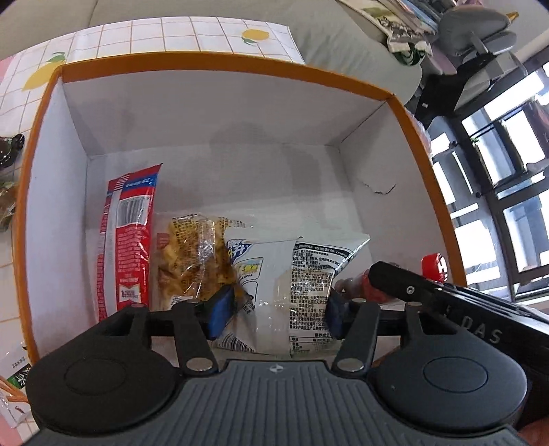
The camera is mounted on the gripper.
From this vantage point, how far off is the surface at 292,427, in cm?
4.0

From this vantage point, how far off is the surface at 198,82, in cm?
15.4

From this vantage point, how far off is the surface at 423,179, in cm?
21.1

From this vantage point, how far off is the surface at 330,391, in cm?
5.0

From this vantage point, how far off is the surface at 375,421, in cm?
4.0

